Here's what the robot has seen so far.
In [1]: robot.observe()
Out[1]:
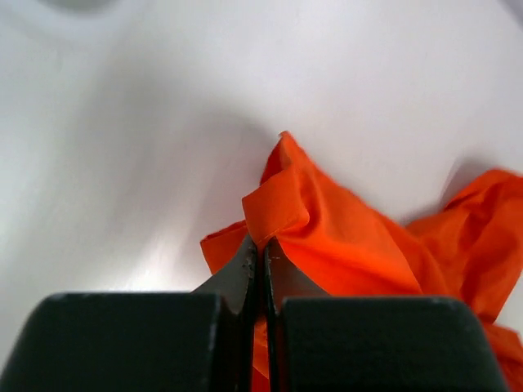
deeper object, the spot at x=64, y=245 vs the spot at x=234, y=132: spot at x=234, y=132
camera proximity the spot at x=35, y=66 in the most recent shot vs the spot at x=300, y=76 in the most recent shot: spot at x=35, y=66 in the most recent shot
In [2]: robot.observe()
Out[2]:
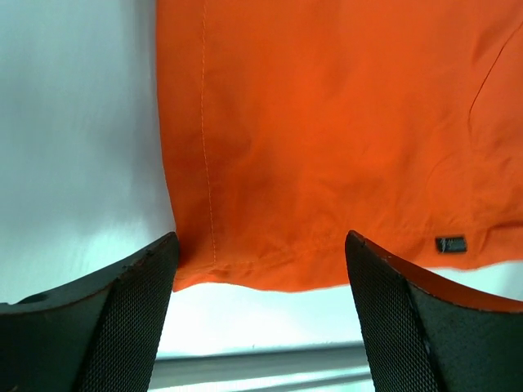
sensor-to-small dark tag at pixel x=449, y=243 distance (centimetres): 25.6
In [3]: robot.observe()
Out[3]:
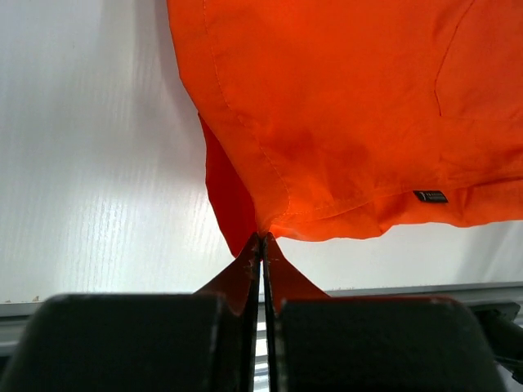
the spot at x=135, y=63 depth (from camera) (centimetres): 17.2
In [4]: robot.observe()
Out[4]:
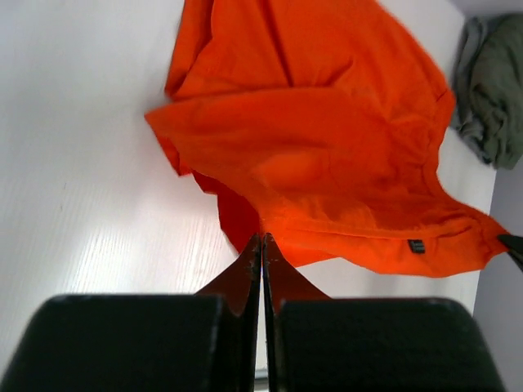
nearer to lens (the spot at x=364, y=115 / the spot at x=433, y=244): spot at x=433, y=244
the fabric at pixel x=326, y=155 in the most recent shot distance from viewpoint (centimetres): 46.3
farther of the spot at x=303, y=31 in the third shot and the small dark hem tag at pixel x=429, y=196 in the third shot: small dark hem tag at pixel x=429, y=196 in the third shot
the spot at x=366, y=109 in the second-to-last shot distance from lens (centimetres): 24.1
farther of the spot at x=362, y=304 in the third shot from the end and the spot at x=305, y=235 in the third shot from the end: spot at x=305, y=235 in the third shot from the end
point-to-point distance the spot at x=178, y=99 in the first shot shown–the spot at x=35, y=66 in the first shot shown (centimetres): 11.3
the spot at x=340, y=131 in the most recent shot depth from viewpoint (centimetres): 48.0
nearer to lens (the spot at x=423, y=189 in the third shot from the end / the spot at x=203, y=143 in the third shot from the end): spot at x=203, y=143 in the third shot from the end
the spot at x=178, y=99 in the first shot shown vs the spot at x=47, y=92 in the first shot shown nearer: spot at x=47, y=92 in the first shot shown
